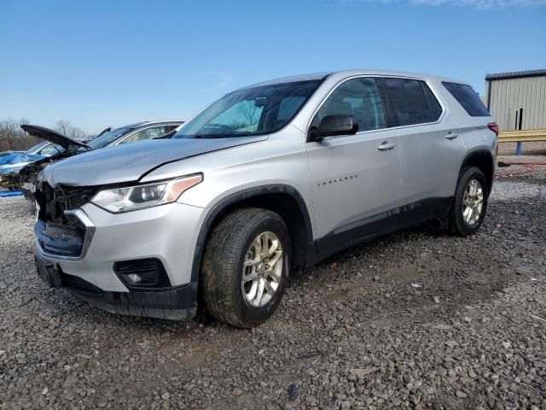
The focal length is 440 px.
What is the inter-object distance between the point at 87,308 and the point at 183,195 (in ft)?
5.37

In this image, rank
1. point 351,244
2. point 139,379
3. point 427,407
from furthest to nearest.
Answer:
point 351,244, point 139,379, point 427,407

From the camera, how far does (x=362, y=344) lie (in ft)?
9.03

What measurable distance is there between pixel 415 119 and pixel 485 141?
4.51 ft

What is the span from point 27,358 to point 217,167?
1.72 metres

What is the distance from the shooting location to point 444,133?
15.0 feet

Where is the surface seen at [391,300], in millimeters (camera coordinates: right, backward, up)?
(936, -3449, -753)

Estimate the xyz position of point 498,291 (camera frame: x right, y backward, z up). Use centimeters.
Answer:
(181, -350, -70)

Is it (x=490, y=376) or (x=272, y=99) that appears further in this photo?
(x=272, y=99)

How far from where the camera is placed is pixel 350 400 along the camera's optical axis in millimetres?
2219

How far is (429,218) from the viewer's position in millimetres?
4594

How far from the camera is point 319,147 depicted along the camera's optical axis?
3322mm

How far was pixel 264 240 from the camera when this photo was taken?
9.89 feet

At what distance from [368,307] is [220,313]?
118 centimetres

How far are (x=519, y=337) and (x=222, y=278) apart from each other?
74.9 inches

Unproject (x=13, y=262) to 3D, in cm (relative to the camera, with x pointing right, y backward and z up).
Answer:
(-295, -495, -65)

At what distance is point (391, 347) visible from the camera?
270 cm

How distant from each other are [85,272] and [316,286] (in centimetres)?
195

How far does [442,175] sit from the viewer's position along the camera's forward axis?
4551 mm

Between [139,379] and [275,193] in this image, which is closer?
[139,379]

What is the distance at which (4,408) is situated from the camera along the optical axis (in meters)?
2.28

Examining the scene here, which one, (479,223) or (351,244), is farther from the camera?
(479,223)

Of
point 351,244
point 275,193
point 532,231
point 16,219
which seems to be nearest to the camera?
point 275,193
